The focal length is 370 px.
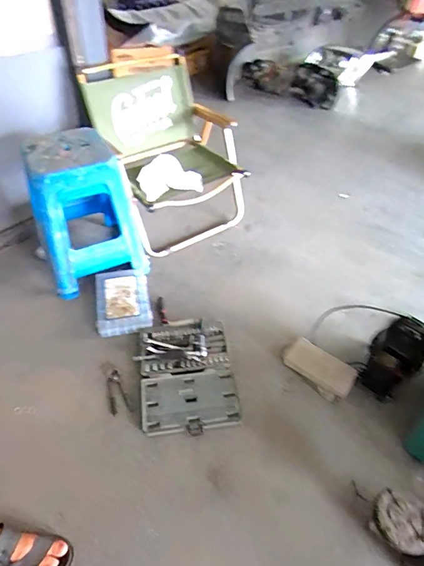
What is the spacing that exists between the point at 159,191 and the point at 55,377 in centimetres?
84.7

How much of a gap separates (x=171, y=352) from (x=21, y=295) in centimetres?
68.0

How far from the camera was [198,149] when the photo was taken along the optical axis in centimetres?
177.9

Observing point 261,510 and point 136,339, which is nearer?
point 261,510

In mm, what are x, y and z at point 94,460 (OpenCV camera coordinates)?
(-324, 490, 1030)

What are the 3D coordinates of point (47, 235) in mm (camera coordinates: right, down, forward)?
(-570, -166, 1291)

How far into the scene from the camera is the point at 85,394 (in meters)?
1.168

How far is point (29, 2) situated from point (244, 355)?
160.1 cm

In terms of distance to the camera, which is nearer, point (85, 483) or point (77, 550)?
point (77, 550)

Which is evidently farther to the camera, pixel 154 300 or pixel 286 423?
pixel 154 300

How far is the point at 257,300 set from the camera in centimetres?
151.0

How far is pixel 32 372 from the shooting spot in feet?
4.057

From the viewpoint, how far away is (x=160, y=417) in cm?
110.2

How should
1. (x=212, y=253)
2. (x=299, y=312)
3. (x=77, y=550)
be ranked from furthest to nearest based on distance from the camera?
(x=212, y=253) → (x=299, y=312) → (x=77, y=550)

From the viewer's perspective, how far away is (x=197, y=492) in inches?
38.92

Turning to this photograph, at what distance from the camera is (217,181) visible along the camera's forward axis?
1655 millimetres

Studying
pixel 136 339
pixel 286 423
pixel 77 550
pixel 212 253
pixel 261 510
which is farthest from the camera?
pixel 212 253

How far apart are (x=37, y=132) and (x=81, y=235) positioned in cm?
47.8

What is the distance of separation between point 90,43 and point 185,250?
0.895 meters

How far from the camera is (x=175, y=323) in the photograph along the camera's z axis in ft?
4.404

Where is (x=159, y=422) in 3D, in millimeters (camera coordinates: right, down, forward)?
(-152, 408, 1089)

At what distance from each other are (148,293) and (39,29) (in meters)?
1.166

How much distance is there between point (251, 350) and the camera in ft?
4.355
